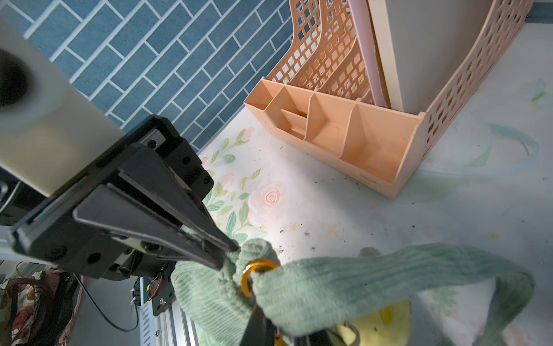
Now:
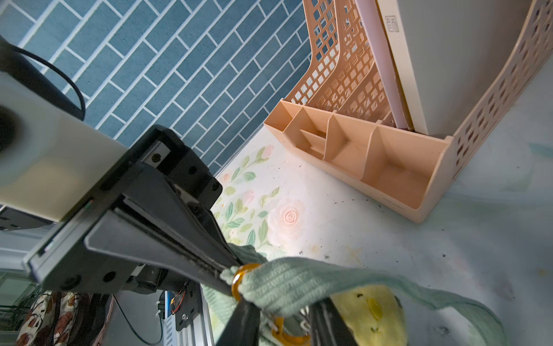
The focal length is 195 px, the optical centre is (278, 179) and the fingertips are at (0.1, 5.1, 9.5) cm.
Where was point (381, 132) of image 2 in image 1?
[360, 110]
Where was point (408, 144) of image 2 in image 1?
[385, 121]
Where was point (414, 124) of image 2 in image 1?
[391, 102]
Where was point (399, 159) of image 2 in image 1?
[376, 137]
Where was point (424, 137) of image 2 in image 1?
[399, 113]
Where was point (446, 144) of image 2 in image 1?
[419, 120]
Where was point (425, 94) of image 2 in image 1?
[402, 70]
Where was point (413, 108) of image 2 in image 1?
[391, 85]
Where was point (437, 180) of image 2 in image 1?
[410, 156]
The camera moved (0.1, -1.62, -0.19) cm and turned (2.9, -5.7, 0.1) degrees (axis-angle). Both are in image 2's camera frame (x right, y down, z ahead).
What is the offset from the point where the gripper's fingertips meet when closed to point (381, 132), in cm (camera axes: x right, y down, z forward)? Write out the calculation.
Same point in image 1: (360, 110)
Lens distortion: small, but non-square pixels can throw off triangulation
Depth ≈ 25.8 cm
Right of the camera ≈ 13.6 cm
Down from the camera ≈ -5.8 cm
From the fingertips = (right, down, depth) − fingertips = (13.6, -5.8, 25.8) − (0.1, 5.1, 9.5) = (13.5, -10.9, 16.3) cm
Would closing now pinch that exact spot? no
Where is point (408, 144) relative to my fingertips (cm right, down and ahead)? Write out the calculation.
Same point in image 1: (385, 121)
Lens distortion: small, but non-square pixels can throw off triangulation
Depth ≈ 23.9 cm
Right of the camera ≈ 15.9 cm
Down from the camera ≈ -4.1 cm
From the fingertips = (right, down, depth) − fingertips = (15.9, -4.1, 23.9) − (0.1, 5.1, 9.5) = (15.8, -9.2, 14.4) cm
Would closing now pinch that exact spot? no
